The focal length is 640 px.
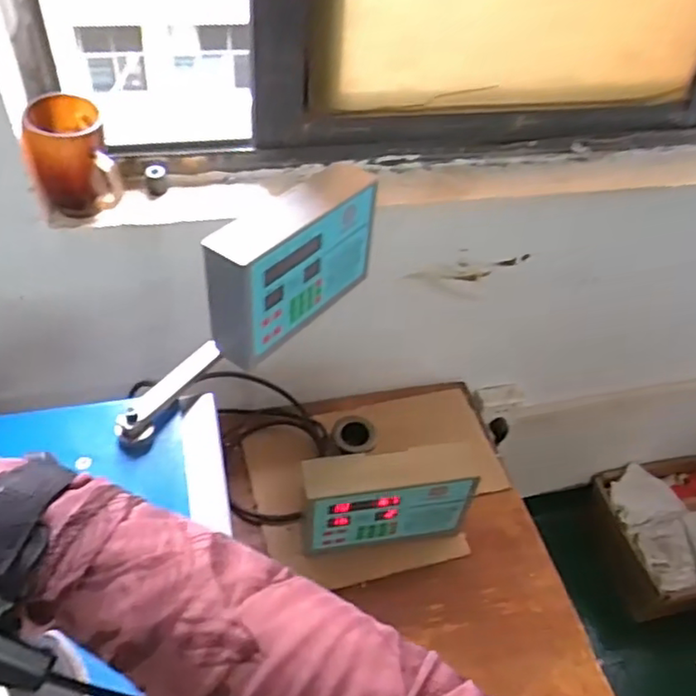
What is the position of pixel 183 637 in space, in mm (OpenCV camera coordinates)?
(-61, 108, 238)

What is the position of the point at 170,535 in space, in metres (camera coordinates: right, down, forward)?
(-0.072, 0.076, 0.259)

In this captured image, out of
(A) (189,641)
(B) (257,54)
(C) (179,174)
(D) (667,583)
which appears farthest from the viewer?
(D) (667,583)

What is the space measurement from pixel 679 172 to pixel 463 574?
63.2 centimetres

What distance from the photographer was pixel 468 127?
0.86 metres

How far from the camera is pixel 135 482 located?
26.34 inches

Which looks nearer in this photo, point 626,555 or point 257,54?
point 257,54

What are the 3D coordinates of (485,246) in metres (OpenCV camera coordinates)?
(0.196, -0.145, 0.916)

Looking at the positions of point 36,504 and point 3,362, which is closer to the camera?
point 36,504

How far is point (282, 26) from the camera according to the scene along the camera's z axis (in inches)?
28.36

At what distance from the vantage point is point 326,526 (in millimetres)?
829

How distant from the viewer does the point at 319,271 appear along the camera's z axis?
0.72 metres

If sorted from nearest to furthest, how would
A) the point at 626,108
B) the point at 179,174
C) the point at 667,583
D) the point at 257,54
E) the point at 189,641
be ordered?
the point at 189,641 → the point at 257,54 → the point at 179,174 → the point at 626,108 → the point at 667,583

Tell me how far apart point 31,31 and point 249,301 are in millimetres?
360

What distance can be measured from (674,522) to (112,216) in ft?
4.36

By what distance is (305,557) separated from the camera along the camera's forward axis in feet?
2.86

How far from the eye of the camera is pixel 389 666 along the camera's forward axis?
0.24 metres

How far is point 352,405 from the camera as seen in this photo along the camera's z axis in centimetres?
107.3

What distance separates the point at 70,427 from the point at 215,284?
242 millimetres

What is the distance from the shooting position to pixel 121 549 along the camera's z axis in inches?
9.82

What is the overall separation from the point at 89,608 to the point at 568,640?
735 millimetres

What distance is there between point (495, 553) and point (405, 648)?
0.69m

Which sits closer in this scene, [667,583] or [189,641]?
[189,641]
